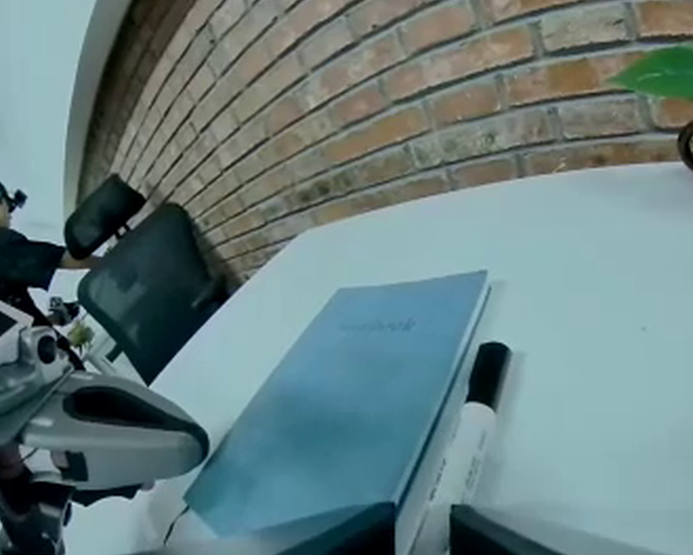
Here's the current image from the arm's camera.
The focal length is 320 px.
Who's closer to the camera, the spot at (502, 444) or the blue notebook at (341, 402)? the spot at (502, 444)
Looking at this photo, would you say the spot at (166, 541) is nearer to the camera than the black cap at (488, 375)? no
does the spot at (355, 408) exceed 300 millimetres in distance from the camera no
